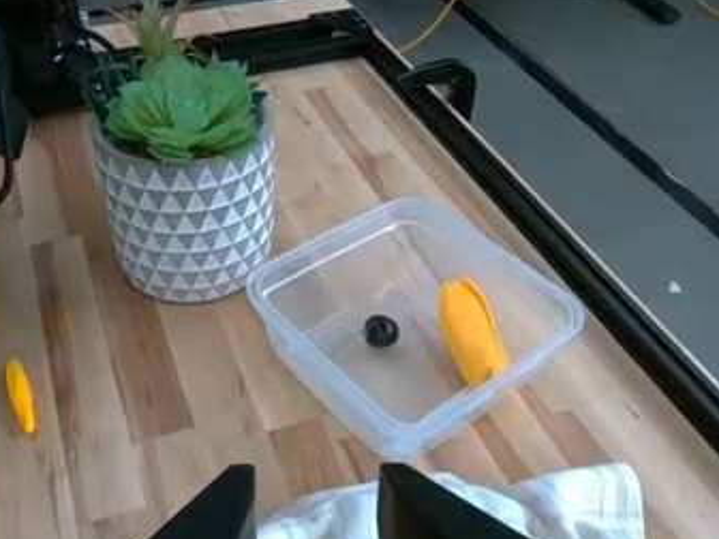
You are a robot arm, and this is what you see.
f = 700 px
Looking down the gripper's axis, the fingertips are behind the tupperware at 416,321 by 16 inches.
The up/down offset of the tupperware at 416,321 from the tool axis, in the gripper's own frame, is 4 inches down.
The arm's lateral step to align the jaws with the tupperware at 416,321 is 4 inches right.
